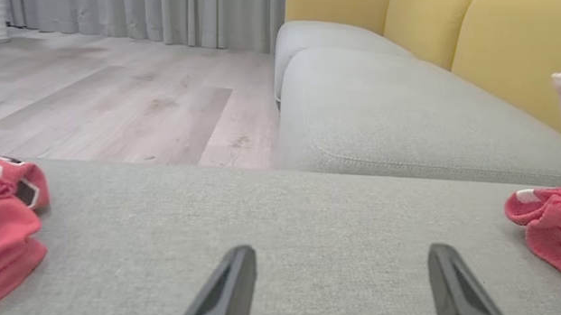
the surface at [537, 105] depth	1.042 m
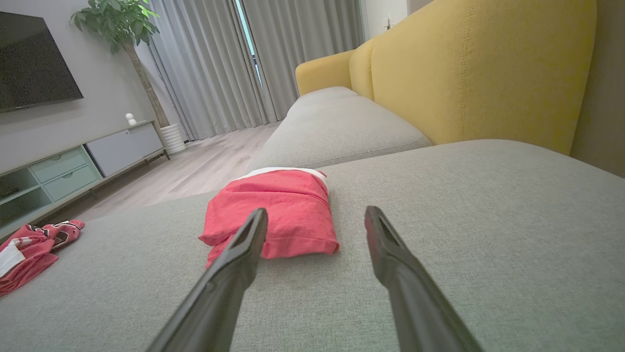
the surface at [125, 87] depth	2.939 m
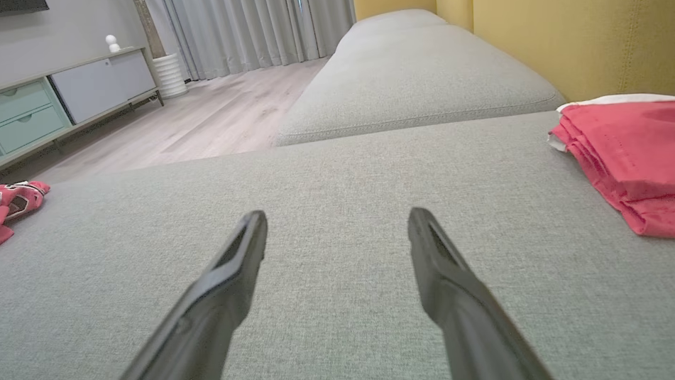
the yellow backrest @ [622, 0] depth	0.496 m
